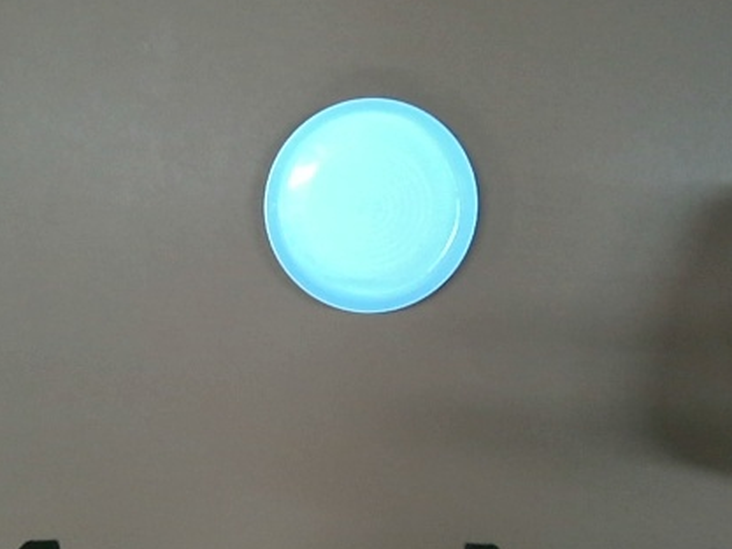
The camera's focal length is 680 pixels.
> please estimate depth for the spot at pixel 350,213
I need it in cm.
61.2 cm
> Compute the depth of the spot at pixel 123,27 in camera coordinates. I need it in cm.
60.7 cm
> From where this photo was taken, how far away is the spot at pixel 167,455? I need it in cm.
63.9 cm
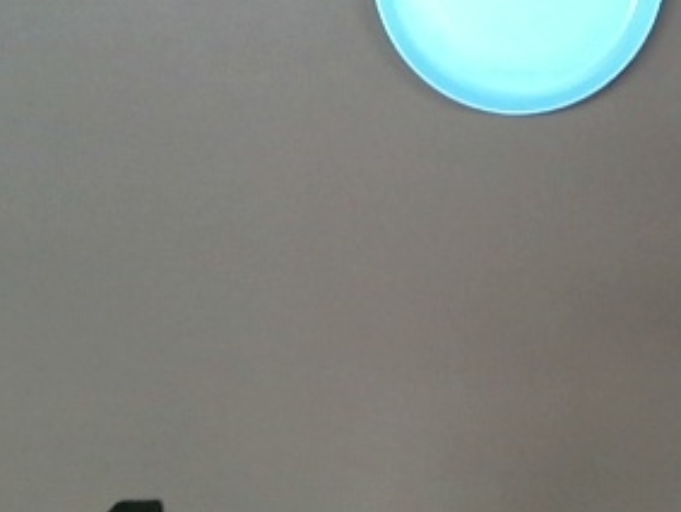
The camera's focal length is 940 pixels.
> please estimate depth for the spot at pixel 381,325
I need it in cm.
66.4 cm
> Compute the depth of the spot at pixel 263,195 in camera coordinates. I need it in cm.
65.9 cm
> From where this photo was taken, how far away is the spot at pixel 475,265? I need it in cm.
63.9 cm
